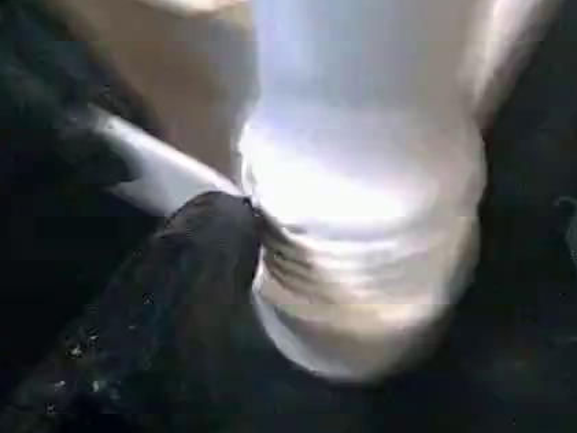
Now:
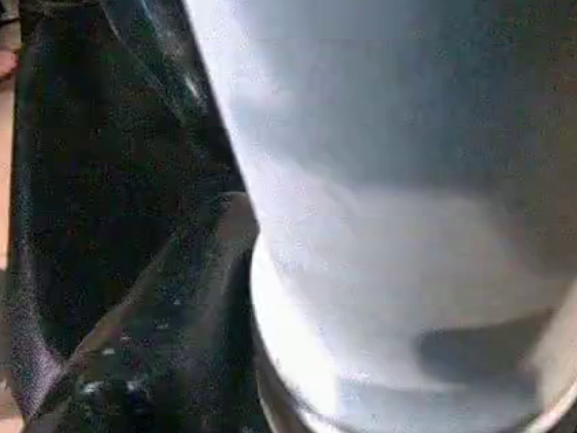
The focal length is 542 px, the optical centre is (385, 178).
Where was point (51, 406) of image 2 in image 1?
on the gripper
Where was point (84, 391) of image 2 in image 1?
on the gripper
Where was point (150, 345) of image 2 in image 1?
on the gripper
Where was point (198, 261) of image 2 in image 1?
on the gripper
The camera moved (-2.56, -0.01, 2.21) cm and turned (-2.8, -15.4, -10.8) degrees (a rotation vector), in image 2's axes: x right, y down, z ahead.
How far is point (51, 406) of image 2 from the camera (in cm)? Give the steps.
Same point in image 1: it moves with the camera, so can't triangulate
Depth ≈ 6.2 cm
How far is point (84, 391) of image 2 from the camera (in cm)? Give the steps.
Same point in image 1: it moves with the camera, so can't triangulate
Depth ≈ 6.2 cm
